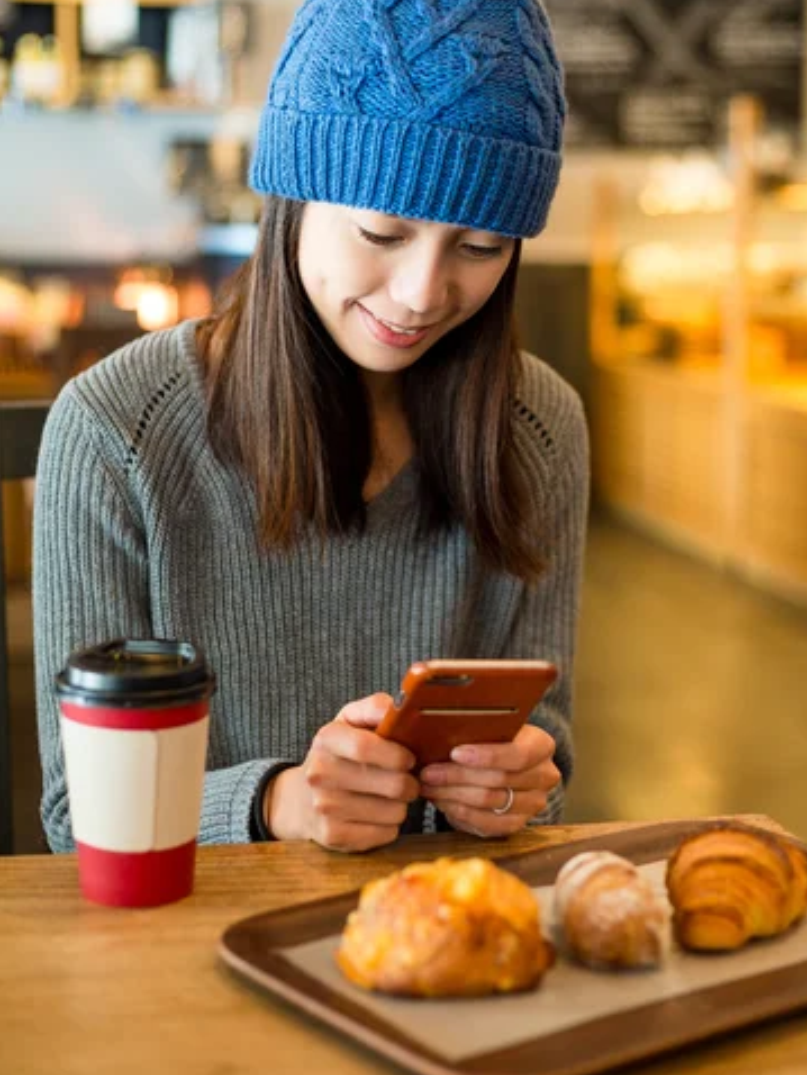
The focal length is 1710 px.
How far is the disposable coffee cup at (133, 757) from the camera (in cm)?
111.2
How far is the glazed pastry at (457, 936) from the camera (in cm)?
96.5
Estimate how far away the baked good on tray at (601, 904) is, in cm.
100.8
